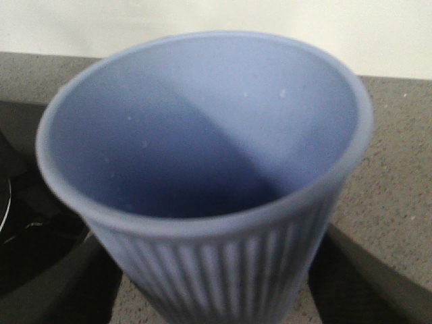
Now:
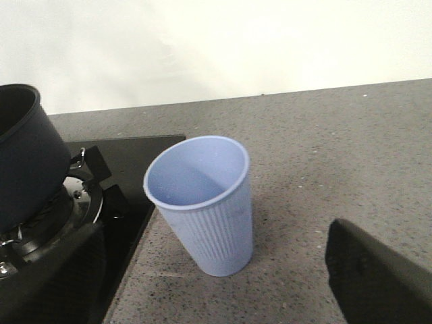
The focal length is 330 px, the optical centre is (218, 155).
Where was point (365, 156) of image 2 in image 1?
[406, 196]
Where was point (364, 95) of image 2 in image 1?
[405, 93]
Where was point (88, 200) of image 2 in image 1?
out of view
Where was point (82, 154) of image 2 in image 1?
out of view
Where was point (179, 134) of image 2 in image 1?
hidden
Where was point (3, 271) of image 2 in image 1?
out of view
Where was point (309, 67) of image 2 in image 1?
[336, 40]
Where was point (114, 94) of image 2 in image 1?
[57, 34]
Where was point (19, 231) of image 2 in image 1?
out of view
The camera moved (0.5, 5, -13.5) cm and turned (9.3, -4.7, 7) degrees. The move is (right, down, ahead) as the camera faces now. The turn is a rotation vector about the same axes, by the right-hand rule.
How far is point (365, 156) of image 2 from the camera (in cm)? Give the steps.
In image 1: (406, 196)
Lens distortion: small
Corrected for the turn = (406, 196) rotated by (-9.3, 4.7, -7) degrees = (457, 228)
Disparity in x = 457 - 365 = 92 px
Pixels from centre = 457 - 218 = 239 px
Depth = (focal length * move right - pixels from centre * move ahead) / disparity = (330 * 0.5 - 239 * (-13.5)) / 92 = (165 - (-3226.5)) / 92 = 3391.5 / 92 = 36.9 cm
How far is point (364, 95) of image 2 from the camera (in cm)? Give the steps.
In image 1: (405, 93)
Lens distortion: small
Corrected for the turn = (405, 93) rotated by (-9.3, 4.7, -7) degrees = (432, 121)
Disparity in x = 432 - 364 = 68 px
Pixels from centre = 432 - 218 = 214 px
Depth = (focal length * move right - pixels from centre * move ahead) / disparity = (330 * 0.5 - 214 * (-13.5)) / 68 = (165 - (-2889)) / 68 = 3054 / 68 = 44.9 cm
